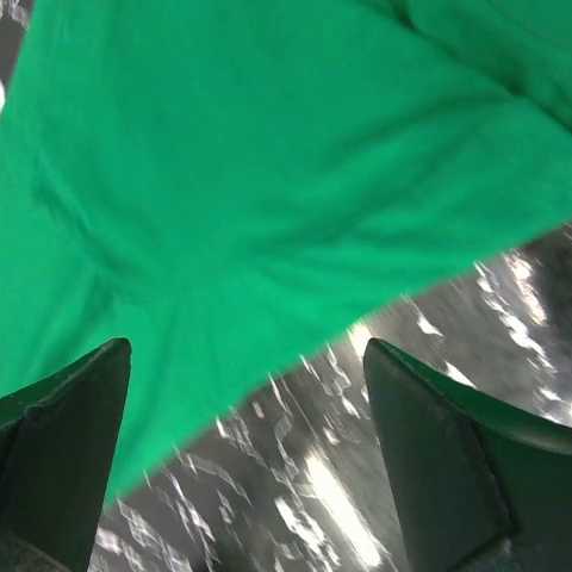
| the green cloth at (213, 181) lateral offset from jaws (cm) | 1.6 to the left |
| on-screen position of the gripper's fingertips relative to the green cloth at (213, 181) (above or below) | below |
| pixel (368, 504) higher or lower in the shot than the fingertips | lower |
